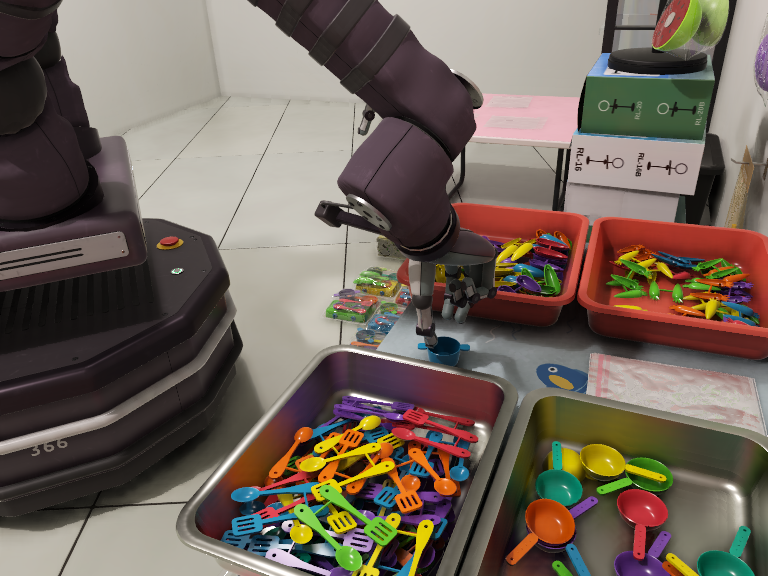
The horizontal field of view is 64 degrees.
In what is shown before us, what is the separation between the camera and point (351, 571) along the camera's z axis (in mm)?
460

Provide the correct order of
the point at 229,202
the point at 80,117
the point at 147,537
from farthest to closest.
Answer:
the point at 229,202
the point at 80,117
the point at 147,537

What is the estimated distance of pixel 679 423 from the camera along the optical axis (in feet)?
1.822

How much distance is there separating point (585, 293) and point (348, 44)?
448mm

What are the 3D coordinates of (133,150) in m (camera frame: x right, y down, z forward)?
(-1.071, -0.588, 2.629)

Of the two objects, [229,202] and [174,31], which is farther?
[174,31]

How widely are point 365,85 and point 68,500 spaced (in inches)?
29.91

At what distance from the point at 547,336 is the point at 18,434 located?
70.5 cm

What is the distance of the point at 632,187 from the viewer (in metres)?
1.109

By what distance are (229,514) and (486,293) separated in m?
0.340

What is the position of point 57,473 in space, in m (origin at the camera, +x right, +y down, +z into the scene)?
(-0.453, 0.258, 0.854)

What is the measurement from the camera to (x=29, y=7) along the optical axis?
1.837ft

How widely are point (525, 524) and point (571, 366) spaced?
0.244m

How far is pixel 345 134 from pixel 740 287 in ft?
6.914

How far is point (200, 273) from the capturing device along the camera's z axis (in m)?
1.028

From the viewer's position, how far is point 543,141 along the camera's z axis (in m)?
1.567

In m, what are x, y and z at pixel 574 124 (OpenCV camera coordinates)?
(0.523, -0.449, 1.687)

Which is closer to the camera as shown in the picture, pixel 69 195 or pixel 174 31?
pixel 69 195

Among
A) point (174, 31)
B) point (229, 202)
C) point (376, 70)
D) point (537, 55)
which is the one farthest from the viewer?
point (174, 31)

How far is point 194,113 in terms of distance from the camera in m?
3.192

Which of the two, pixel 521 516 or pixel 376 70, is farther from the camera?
pixel 521 516

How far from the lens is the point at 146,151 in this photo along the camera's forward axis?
2.607 m

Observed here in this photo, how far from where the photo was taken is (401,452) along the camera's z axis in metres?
0.583
